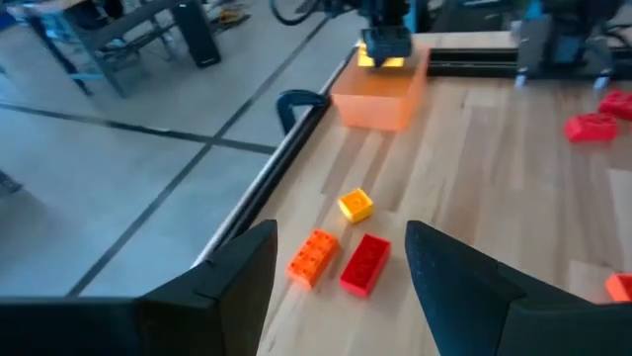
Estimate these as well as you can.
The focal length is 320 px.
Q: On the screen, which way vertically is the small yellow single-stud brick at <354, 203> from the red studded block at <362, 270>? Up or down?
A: Up.
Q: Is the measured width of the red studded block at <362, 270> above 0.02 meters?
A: Yes.
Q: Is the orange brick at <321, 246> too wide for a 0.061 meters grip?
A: No.
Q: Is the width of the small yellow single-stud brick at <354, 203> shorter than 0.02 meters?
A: No.
